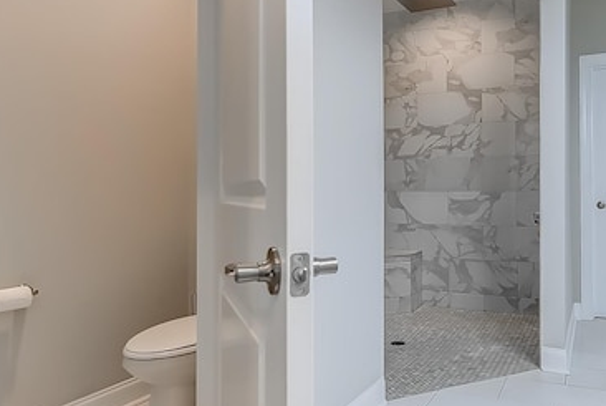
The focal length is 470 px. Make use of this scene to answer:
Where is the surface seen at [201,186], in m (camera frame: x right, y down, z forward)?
(-0.26, -0.05, 1.34)

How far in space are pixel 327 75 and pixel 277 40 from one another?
1.14m

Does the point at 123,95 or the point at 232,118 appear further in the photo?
the point at 123,95

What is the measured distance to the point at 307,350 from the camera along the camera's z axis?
0.73 metres

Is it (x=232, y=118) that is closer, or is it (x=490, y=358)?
(x=232, y=118)

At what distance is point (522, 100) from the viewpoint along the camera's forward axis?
12.0 feet

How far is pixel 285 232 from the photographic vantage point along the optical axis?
69cm

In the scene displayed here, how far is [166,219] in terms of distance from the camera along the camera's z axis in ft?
8.67

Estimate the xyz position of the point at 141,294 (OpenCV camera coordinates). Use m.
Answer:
(-0.77, 0.44, 2.55)

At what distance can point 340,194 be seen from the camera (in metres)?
1.94

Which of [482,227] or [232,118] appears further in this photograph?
[482,227]

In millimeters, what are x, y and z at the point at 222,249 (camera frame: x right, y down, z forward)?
(-182, 109, 1210)

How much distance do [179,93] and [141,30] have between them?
13.9 inches

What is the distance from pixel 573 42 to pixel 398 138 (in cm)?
170

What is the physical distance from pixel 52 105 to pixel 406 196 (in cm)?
292

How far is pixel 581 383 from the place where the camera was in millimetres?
2322

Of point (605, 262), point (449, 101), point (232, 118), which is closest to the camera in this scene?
point (232, 118)

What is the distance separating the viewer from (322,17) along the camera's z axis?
1.79 m

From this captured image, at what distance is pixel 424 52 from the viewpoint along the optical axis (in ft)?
13.4

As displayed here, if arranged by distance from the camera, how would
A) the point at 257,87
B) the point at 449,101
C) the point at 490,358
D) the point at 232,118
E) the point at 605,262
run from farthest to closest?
the point at 449,101
the point at 605,262
the point at 490,358
the point at 232,118
the point at 257,87

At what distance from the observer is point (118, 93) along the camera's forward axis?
2.42 meters

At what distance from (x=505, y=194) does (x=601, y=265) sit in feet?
3.06

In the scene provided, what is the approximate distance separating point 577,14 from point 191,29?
2.88m
